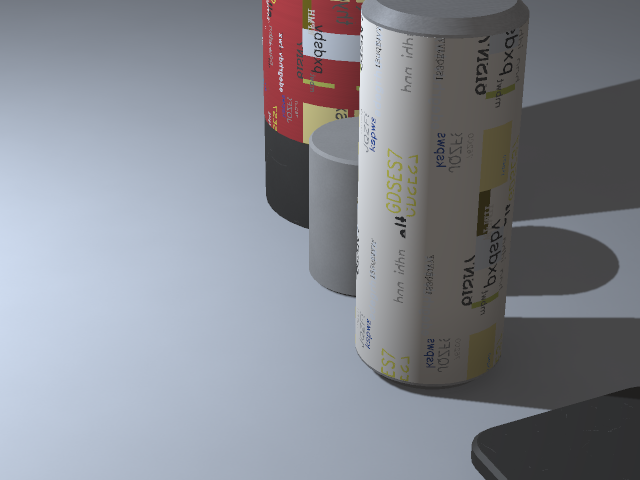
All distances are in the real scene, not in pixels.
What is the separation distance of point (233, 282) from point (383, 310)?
0.317ft

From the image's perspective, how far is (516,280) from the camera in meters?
0.51

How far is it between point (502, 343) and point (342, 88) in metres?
0.12

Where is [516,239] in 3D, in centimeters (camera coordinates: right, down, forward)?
(8.4, 0.0, 53.9)

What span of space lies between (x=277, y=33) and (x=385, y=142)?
0.14 m

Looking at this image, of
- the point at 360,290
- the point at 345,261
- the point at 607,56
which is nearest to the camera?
the point at 360,290

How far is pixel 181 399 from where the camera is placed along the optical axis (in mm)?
433

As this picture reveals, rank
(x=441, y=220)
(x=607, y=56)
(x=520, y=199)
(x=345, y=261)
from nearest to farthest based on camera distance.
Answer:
(x=441, y=220)
(x=345, y=261)
(x=520, y=199)
(x=607, y=56)

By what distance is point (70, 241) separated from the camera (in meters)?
0.54

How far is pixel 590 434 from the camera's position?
40.2 cm

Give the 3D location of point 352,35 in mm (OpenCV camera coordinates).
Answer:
(13, -81, 499)

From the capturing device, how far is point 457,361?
430mm

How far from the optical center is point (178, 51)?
75.2 centimetres

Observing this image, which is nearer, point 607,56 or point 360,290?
point 360,290

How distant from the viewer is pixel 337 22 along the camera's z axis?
1.633 feet

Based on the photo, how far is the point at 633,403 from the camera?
41.7 cm

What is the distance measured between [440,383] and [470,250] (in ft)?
0.17

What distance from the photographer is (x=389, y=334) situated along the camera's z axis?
1.408 feet

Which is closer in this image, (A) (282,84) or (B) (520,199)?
(A) (282,84)

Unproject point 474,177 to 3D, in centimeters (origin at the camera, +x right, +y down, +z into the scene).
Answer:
(4.9, -2.0, 39.8)

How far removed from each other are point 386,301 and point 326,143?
0.09 metres

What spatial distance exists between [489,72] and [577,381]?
124mm

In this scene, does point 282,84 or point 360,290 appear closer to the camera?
point 360,290
